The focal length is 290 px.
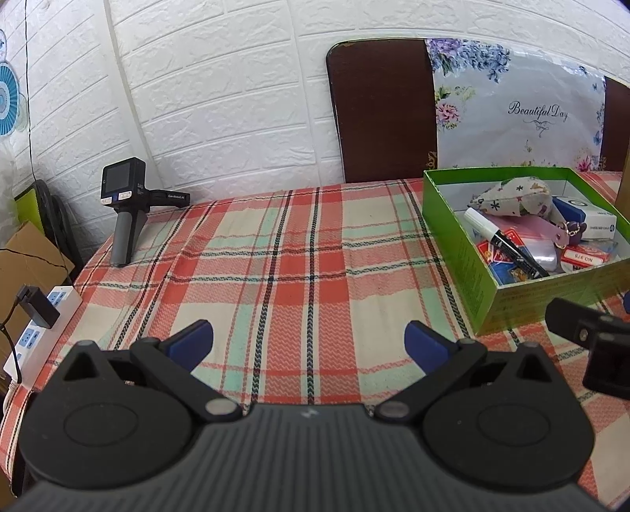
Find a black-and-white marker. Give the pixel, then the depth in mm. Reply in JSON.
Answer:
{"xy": [500, 240], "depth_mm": 246}

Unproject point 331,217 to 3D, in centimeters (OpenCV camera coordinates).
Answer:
(3.6, -5.3, 42.5)

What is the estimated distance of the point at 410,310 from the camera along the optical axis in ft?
0.890

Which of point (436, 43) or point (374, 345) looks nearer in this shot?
point (374, 345)

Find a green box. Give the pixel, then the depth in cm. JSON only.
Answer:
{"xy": [524, 299], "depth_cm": 19.7}

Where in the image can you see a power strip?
(36, 335)

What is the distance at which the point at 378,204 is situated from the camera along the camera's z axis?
43.2 cm

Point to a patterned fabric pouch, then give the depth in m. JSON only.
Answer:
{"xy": [512, 199], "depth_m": 0.266}

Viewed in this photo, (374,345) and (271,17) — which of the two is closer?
(374,345)

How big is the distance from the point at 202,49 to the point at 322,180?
0.329 metres

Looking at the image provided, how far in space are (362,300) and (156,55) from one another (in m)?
0.521

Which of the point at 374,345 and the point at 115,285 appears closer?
the point at 374,345

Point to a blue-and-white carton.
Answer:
[587, 221]

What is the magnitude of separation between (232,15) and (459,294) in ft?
1.693

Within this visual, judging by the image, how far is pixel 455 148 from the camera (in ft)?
1.486

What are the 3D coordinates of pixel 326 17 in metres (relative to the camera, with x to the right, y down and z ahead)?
(0.031, -0.373, 0.350)

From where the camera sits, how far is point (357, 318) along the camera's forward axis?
0.279m

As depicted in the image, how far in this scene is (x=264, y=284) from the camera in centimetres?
33.8

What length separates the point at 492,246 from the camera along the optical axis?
0.855ft

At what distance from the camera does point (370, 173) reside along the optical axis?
0.502 m

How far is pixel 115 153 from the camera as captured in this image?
1.618 ft

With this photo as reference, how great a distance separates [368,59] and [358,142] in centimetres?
14.7
